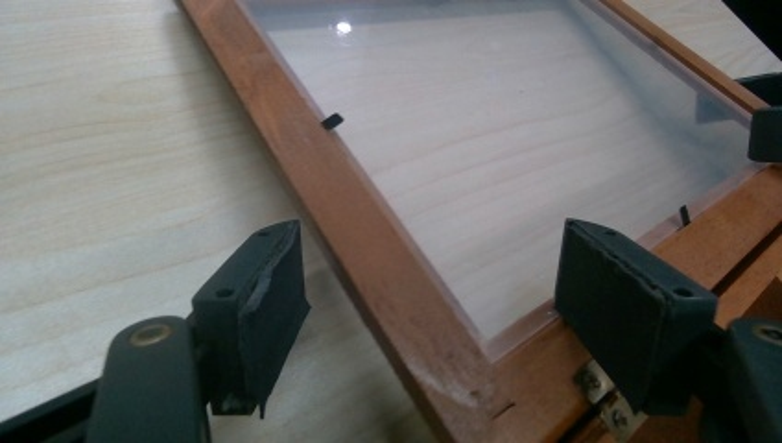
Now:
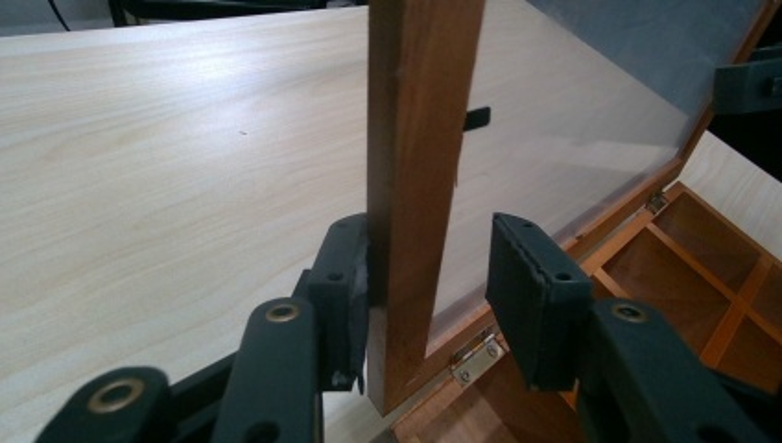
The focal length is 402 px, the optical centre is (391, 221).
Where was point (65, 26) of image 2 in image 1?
out of view
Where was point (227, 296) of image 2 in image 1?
[229, 223]
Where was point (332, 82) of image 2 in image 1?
out of view
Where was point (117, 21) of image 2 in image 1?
out of view
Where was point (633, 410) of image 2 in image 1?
on the gripper
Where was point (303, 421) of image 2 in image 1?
on the gripper
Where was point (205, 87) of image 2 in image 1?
out of view
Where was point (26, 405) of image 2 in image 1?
out of view
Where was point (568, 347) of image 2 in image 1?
on the gripper
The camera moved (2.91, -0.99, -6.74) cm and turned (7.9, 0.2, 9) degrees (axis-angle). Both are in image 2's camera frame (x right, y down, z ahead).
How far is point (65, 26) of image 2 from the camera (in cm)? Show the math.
Same point in image 1: out of view, so can't triangulate
Estimated depth: about 96.4 cm
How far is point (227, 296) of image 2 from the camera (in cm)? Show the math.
Same point in image 1: (229, 223)
Lens distortion: small
With the camera's turn undone = (229, 223) rotated by (-7.9, -0.2, -9) degrees = (232, 305)
Shift in y = 305 - 296 = 9 px, too small to triangulate
Estimated depth: about 19.3 cm
